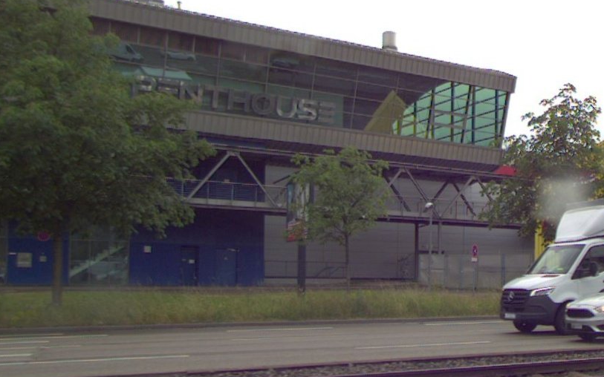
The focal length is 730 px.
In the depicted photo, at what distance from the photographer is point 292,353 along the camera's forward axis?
11.3 meters

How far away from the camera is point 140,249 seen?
44.0 meters

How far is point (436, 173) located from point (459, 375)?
47.4 meters

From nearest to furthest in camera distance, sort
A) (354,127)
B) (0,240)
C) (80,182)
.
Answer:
(80,182) → (0,240) → (354,127)

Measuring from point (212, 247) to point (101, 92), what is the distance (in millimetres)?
24536

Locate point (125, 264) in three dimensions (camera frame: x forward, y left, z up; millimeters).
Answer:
(43681, 9800, -4234)

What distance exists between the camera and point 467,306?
24740 millimetres

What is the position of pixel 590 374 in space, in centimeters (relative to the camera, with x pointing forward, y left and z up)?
(829, -347, -215)

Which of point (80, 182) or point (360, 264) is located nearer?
point (80, 182)

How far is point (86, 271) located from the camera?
141 ft

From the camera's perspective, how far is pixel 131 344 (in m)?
14.3

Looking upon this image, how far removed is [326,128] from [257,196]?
622cm

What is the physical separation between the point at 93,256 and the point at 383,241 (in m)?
20.4

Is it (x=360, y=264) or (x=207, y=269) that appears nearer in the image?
(x=207, y=269)

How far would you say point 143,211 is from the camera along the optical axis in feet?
77.6

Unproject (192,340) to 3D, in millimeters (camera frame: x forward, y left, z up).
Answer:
(14985, 2143, -2914)

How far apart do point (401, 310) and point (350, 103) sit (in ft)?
87.9

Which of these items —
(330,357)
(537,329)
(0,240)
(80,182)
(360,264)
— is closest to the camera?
(330,357)

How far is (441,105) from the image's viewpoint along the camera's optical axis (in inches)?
2023

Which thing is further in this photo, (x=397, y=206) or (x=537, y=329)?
(x=397, y=206)

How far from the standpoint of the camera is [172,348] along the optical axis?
13.3 meters

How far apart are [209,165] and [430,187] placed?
20080 mm

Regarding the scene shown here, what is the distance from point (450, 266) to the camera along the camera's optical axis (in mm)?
43805
